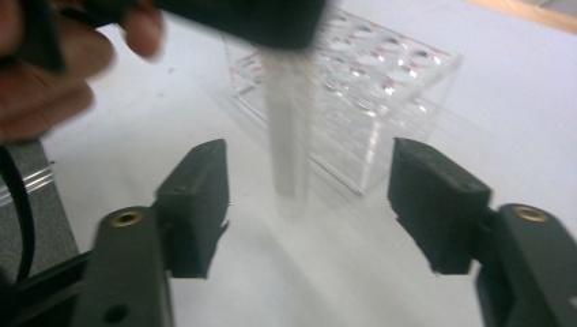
Measured from the camera, the spot at pixel x=331, y=78 is 6.8 inches away.
Of the spot at pixel x=510, y=79 and the spot at pixel x=354, y=82, the one in front from the camera's view is the spot at pixel x=354, y=82.
As the crow flies, the spot at pixel x=354, y=82 to the spot at pixel x=510, y=79 is 8.1 inches.
